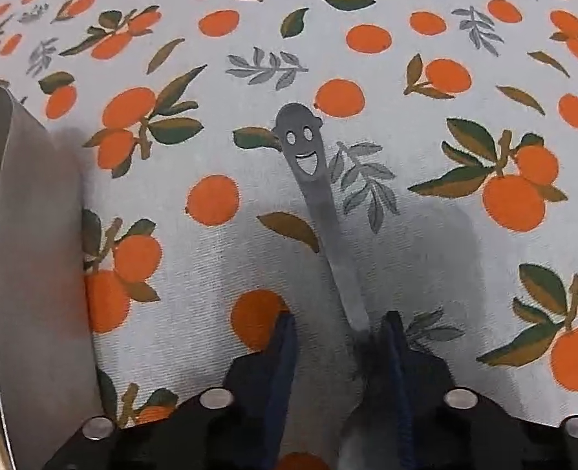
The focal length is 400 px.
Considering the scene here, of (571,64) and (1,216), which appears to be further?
(571,64)

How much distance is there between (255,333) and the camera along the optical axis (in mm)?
132

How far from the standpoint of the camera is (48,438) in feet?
0.296

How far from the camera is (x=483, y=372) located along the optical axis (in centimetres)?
11.8

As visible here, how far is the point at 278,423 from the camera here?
0.082m

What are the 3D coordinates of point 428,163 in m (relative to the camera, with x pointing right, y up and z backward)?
(0.054, 0.028, -0.146)

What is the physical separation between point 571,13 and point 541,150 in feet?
0.406

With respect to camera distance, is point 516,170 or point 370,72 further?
point 370,72

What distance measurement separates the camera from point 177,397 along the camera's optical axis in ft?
0.418

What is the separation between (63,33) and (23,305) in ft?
0.640

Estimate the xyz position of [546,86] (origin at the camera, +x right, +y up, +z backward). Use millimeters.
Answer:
(123, 73, -154)

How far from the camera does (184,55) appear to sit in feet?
0.590

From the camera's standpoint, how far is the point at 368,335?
5.03 inches

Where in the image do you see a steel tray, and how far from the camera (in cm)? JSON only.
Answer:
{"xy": [42, 276], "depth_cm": 11.6}

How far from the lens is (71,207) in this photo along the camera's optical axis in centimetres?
14.5

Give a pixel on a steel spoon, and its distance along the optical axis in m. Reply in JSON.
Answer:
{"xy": [324, 225], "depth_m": 0.142}

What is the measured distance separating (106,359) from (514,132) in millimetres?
190

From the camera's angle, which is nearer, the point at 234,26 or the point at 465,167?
the point at 465,167

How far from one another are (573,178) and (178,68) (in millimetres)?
189
